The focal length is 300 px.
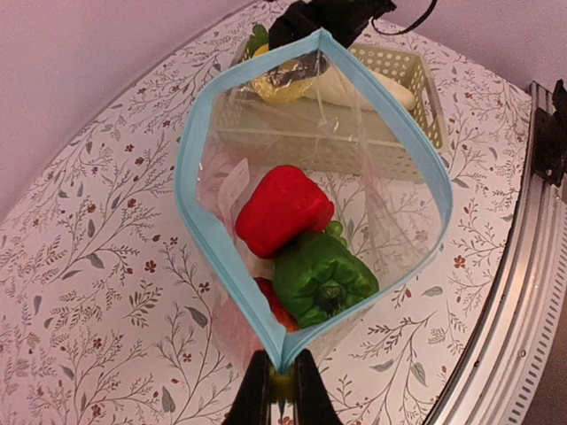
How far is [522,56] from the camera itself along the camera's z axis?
482 millimetres

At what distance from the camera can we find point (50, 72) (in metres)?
0.383

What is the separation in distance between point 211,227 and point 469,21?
74.2 cm

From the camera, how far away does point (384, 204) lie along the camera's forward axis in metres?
0.378

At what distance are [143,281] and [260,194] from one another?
0.202m

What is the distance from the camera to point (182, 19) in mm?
562

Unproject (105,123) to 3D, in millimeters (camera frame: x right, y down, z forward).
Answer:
(-325, -158, 483)

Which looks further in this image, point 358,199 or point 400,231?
point 358,199

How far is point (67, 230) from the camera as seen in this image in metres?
0.387

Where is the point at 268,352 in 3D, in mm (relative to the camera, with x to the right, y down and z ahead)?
(-4, 44, 84)

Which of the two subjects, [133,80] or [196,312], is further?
[133,80]

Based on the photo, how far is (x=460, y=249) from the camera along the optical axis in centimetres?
34.6

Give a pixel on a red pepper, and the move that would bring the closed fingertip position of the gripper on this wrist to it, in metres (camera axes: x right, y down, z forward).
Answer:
[283, 208], offset (0.002, -0.052, 0.167)

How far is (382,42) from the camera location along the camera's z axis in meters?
0.552

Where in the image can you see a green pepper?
(323,275)

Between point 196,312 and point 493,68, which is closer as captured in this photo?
point 196,312

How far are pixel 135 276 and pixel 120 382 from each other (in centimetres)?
13.9

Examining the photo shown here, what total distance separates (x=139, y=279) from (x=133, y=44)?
465 millimetres

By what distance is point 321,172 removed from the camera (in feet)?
1.331
